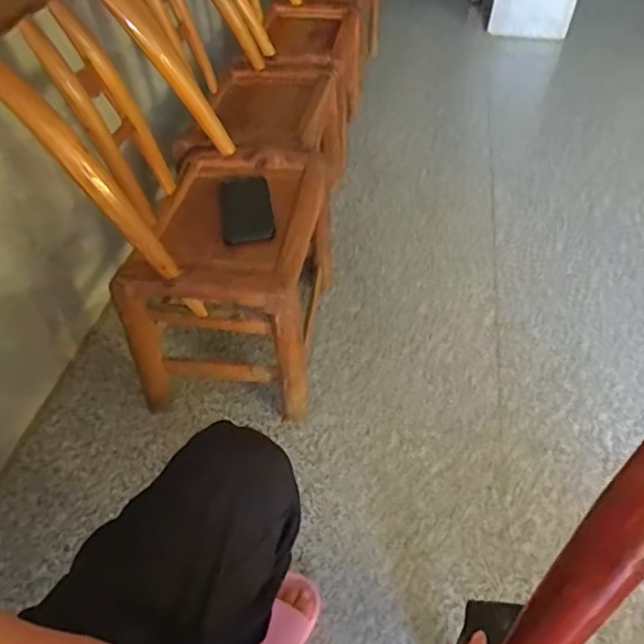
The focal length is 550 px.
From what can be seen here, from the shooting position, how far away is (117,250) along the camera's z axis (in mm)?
1063

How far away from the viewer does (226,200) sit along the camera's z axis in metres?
0.93

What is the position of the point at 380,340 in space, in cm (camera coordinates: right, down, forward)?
(11.1, 3.4, 105.8)

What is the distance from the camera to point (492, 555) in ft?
2.67

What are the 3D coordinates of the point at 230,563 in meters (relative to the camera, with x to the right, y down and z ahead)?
(-0.072, 0.190, 0.435)

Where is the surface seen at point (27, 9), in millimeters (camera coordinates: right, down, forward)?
(-352, -373, 628)

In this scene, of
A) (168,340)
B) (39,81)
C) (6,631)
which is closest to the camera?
(6,631)

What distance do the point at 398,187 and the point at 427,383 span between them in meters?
0.58

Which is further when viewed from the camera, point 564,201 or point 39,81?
point 564,201

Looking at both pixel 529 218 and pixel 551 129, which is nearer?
pixel 529 218

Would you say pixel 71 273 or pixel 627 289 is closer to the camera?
pixel 71 273

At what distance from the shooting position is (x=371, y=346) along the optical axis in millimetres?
1048

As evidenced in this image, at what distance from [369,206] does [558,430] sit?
625 mm

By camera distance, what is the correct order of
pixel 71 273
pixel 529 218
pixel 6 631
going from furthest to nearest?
pixel 529 218
pixel 71 273
pixel 6 631

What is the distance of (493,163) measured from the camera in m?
1.43

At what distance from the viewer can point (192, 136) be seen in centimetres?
96.0

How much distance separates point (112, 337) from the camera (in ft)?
3.35

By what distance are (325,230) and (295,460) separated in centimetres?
42.3

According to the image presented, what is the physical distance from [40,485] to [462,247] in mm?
947

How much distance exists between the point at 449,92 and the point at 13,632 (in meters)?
1.77

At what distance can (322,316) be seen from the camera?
1081mm

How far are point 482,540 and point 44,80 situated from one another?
0.88m

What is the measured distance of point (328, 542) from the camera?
2.661 feet
